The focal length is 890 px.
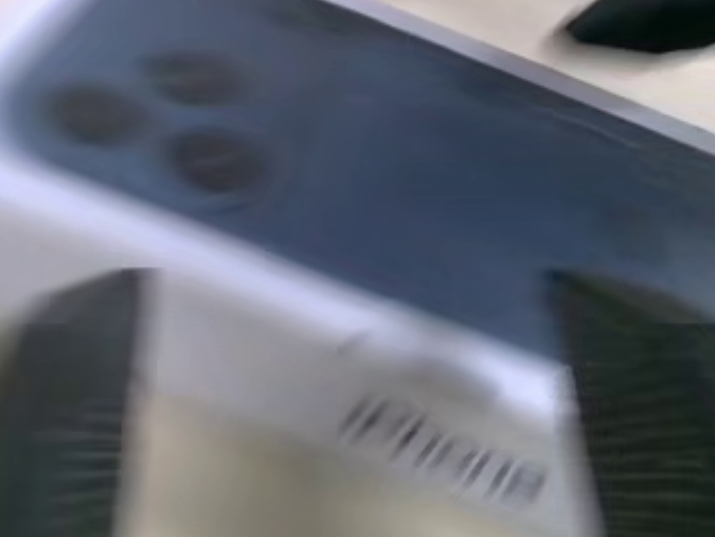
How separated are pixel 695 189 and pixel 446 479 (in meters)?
0.079

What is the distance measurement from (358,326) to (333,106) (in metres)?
0.047

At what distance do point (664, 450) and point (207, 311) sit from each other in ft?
0.187

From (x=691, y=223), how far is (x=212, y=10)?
0.092m

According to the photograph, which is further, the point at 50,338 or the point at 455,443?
the point at 455,443

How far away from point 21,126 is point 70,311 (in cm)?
4.2

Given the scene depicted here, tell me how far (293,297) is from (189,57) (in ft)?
0.170

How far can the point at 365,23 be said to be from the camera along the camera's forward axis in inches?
6.66

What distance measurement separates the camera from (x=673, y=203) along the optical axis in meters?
0.163

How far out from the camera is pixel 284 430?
0.411 ft

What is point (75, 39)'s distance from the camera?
13.4cm

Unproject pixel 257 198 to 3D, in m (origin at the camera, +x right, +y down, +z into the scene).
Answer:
(-0.014, -0.010, 0.122)

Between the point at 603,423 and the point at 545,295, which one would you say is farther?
the point at 545,295

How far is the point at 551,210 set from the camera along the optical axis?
14.7cm

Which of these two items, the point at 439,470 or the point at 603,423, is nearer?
the point at 603,423

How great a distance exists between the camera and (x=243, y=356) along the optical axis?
0.117m

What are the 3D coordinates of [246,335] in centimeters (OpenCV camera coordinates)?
(-1.4, 0.9, 11.4)

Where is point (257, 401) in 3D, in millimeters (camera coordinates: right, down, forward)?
(-14, 18, 122)

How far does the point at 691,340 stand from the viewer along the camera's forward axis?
0.264 feet

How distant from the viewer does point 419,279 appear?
0.396ft

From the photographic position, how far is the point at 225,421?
0.413 ft
